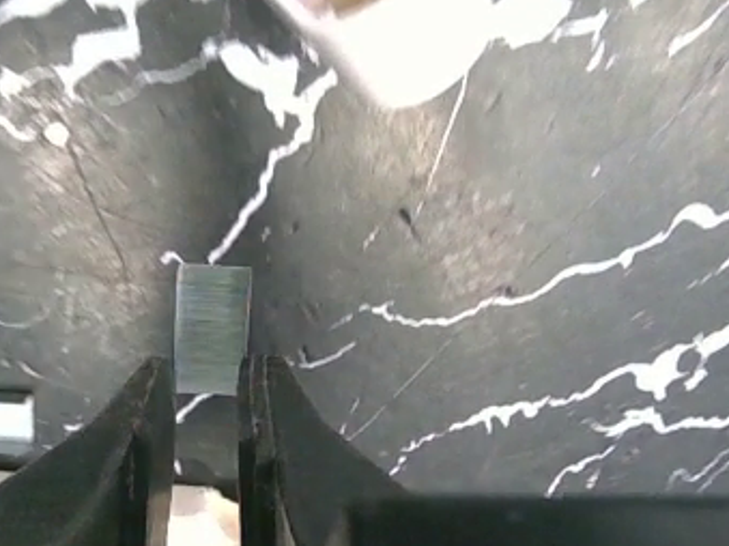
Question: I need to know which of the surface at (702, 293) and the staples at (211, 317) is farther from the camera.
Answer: surface at (702, 293)

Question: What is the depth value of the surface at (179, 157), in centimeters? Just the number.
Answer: 17.4

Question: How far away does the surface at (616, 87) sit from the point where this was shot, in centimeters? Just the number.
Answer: 18.1

